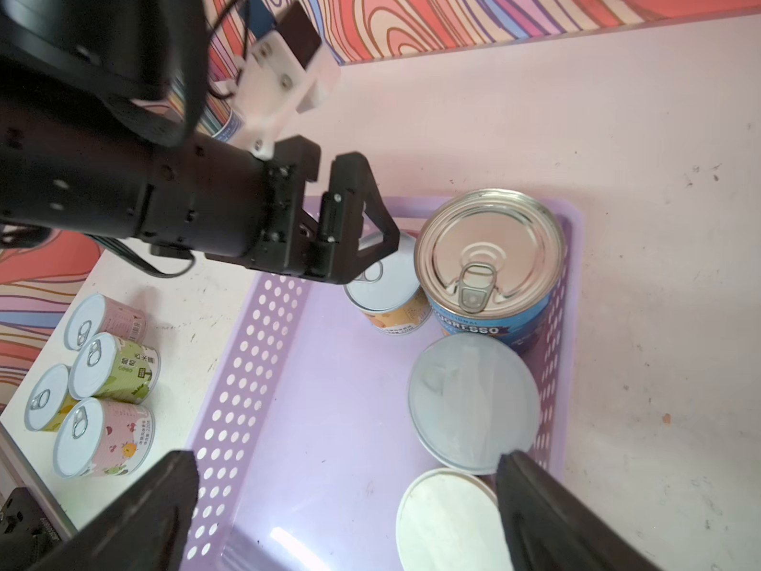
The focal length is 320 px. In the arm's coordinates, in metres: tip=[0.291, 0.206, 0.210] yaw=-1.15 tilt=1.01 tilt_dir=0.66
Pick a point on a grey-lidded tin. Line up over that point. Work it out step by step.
Grey-lidded tin: pixel (473, 404)
Spot straight below the gripper: (426, 475)
Error right in the picture: about 0.034 m
Error up in the picture: about 0.035 m
Picture right, in the arm's axes = (cos(yaw), sin(yaw)) = (cos(-1.15), sin(-1.15)) = (0.408, -0.913)
Picture up, in the arm's axes = (-sin(yaw), cos(yaw)) = (0.913, 0.408)
Move = error right * picture right + error up * picture up = 0.034 * (0.408, -0.913) + 0.035 * (0.913, 0.408) = (0.046, -0.017) m
New position = tip + move = (0.291, 0.206) + (0.046, -0.017) = (0.337, 0.189) m
Length of the move = sqrt(0.046^2 + (-0.017)^2) = 0.049 m
Lined up before the move (within 0.02 m)? 0.049 >= 0.02, so no
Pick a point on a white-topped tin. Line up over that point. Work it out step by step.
White-topped tin: pixel (447, 518)
Spot straight below the gripper: (426, 475)
Error right in the picture: about 0.011 m
Error up in the picture: about -0.020 m
Picture right, in the arm's axes = (cos(yaw), sin(yaw)) = (cos(-1.15), sin(-1.15)) = (0.408, -0.913)
Picture up, in the arm's axes = (-sin(yaw), cos(yaw)) = (0.913, 0.408)
Move = error right * picture right + error up * picture up = 0.011 * (0.408, -0.913) + (-0.020) * (0.913, 0.408) = (-0.014, -0.018) m
New position = tip + move = (0.291, 0.206) + (-0.014, -0.018) = (0.277, 0.188) m
Length of the move = sqrt((-0.014)^2 + (-0.018)^2) = 0.023 m
Lined up before the move (within 0.02 m)? 0.023 >= 0.02, so no
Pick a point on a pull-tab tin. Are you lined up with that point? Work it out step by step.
Pull-tab tin: pixel (385, 294)
Spot straight below the gripper: (426, 475)
Error right in the picture: about -0.022 m
Error up in the picture: about 0.126 m
Picture right, in the arm's axes = (cos(yaw), sin(yaw)) = (cos(-1.15), sin(-1.15)) = (0.408, -0.913)
Picture up, in the arm's axes = (-sin(yaw), cos(yaw)) = (0.913, 0.408)
Move = error right * picture right + error up * picture up = -0.022 * (0.408, -0.913) + 0.126 * (0.913, 0.408) = (0.106, 0.071) m
New position = tip + move = (0.291, 0.206) + (0.106, 0.071) = (0.397, 0.277) m
Length of the move = sqrt(0.106^2 + 0.071^2) = 0.128 m
Lined up (within 0.02 m)? 0.128 >= 0.02, so no
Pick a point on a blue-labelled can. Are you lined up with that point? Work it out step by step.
Blue-labelled can: pixel (489, 258)
Spot straight below the gripper: (426, 475)
Error right in the picture: about 0.057 m
Error up in the picture: about 0.111 m
Picture right, in the arm's axes = (cos(yaw), sin(yaw)) = (cos(-1.15), sin(-1.15)) = (0.408, -0.913)
Picture up, in the arm's axes = (-sin(yaw), cos(yaw)) = (0.913, 0.408)
Move = error right * picture right + error up * picture up = 0.057 * (0.408, -0.913) + 0.111 * (0.913, 0.408) = (0.125, -0.007) m
New position = tip + move = (0.291, 0.206) + (0.125, -0.007) = (0.416, 0.199) m
Length of the move = sqrt(0.125^2 + (-0.007)^2) = 0.125 m
Lined up (within 0.02 m)? 0.125 >= 0.02, so no
